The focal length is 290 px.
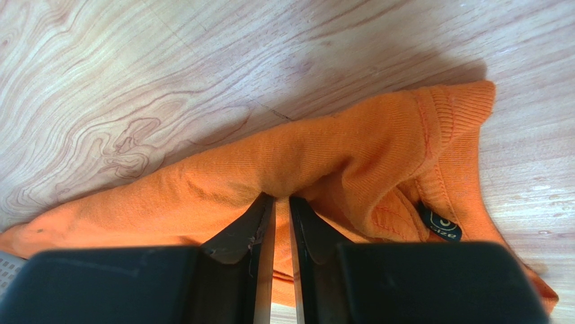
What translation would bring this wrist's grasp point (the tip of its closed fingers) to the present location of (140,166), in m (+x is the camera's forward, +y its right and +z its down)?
(0.029, -0.088, -0.014)

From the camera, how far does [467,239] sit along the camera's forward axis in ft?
0.42

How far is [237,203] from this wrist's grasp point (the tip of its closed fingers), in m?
0.02

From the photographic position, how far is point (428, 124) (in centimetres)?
9.1

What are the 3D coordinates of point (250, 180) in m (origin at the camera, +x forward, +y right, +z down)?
(0.131, -0.015, 0.009)

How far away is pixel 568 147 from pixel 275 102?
0.10 meters

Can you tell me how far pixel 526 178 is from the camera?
104mm

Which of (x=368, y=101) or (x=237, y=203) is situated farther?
(x=237, y=203)

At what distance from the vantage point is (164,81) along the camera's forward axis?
0.12 meters

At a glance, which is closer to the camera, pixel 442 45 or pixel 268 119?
pixel 442 45

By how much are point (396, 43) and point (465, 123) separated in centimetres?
3.2

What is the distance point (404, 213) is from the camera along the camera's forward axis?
120mm

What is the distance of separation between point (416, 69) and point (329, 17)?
31 millimetres

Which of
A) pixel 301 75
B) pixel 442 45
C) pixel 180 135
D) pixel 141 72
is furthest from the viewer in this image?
pixel 180 135

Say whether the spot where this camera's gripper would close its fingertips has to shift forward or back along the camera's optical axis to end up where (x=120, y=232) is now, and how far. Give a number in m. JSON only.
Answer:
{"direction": "forward", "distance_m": 0.070}

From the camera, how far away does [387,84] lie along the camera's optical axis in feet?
0.31

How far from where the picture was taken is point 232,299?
0.06 m

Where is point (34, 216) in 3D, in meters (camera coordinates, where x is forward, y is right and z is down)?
(0.331, -0.288, 0.064)

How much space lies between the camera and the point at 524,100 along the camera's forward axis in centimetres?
8.6

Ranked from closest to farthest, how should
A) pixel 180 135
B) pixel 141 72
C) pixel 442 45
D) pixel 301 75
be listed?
pixel 442 45
pixel 301 75
pixel 141 72
pixel 180 135

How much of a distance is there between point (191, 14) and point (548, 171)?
0.14 metres

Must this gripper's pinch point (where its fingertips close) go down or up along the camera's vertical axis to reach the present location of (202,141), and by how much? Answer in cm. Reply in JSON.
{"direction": "up", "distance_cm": 2.7}

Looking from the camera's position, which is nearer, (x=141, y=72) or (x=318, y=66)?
(x=318, y=66)

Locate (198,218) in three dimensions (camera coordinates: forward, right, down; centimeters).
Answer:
(17.5, -5.1, 3.5)

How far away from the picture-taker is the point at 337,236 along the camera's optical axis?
0.09 m

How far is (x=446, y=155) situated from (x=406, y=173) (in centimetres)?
1.8
